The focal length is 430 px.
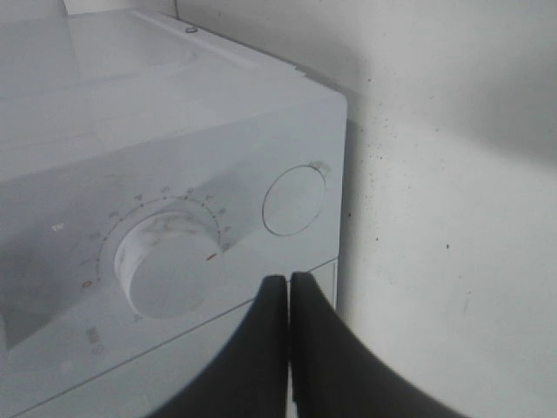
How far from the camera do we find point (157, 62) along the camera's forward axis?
0.228 m

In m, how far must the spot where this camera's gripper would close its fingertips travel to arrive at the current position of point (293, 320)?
0.029

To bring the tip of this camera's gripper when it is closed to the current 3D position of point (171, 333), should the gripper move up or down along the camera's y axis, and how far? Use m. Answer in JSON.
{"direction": "down", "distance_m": 0.029}

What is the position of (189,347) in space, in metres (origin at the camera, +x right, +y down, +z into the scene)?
(-0.040, 0.069, 0.197)

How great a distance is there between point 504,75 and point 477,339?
0.340 ft

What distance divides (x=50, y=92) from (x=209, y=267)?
0.099 metres

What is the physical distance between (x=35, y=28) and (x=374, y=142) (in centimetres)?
22.4

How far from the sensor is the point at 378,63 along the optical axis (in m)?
0.191

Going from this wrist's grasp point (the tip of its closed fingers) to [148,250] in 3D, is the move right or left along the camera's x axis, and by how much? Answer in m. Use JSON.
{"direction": "left", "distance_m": 0.044}

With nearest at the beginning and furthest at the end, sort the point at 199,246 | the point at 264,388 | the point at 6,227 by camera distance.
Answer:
the point at 264,388 → the point at 6,227 → the point at 199,246

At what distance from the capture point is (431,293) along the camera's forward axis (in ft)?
0.639

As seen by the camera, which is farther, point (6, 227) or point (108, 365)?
point (108, 365)

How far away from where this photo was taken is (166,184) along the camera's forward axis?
155mm

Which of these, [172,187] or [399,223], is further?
[399,223]

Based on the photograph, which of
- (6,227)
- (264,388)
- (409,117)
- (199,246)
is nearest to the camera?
(264,388)

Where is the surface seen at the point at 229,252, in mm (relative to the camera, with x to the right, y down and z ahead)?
(-21, 25, 184)

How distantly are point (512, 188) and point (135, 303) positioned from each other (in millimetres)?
136

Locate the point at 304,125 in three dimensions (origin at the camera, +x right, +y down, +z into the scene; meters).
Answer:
(0.010, -0.028, 0.179)

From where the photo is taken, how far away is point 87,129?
0.155 meters

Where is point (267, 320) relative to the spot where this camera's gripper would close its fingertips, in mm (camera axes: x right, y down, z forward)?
(-3, -5, -30)

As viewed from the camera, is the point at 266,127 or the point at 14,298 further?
the point at 266,127

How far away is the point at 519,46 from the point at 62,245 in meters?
0.160

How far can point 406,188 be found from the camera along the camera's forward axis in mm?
196

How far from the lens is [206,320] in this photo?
0.194 m

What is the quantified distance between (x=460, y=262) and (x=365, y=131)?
2.88 inches

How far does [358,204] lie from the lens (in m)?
0.226

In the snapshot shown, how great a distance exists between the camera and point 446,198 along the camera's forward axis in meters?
0.176
